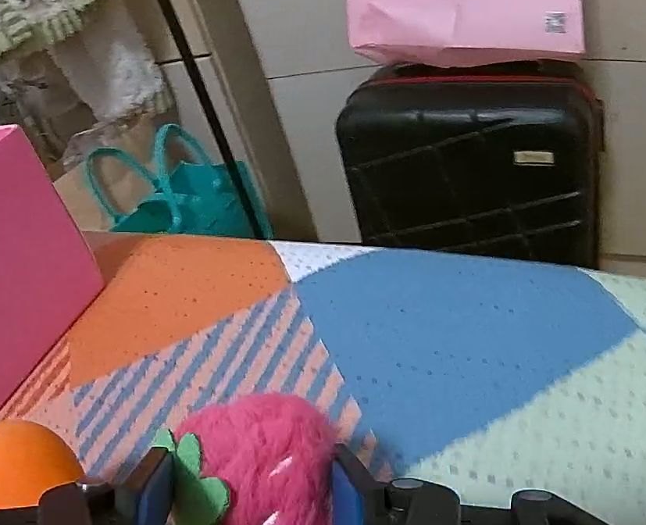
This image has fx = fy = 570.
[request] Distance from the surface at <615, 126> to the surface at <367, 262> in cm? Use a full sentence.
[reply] The distance of the surface at <367, 262> from the surface at <615, 126> is about 75.5 cm.
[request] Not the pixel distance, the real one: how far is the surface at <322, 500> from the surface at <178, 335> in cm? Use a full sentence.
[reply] Measured in 3D, the distance from the surface at <322, 500> to the surface at <178, 335> is 16.5 cm.
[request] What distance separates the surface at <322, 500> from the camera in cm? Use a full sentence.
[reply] The surface at <322, 500> is at a depth of 12.7 cm.
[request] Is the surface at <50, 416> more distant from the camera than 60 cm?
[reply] no
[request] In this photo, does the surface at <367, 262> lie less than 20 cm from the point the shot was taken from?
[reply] no
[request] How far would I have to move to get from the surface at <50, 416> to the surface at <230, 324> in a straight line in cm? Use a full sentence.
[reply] The straight-line distance between the surface at <50, 416> and the surface at <230, 324> is 9.8 cm.
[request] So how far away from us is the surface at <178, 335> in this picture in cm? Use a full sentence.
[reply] The surface at <178, 335> is at a depth of 27.5 cm.
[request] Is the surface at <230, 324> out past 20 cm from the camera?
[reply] yes
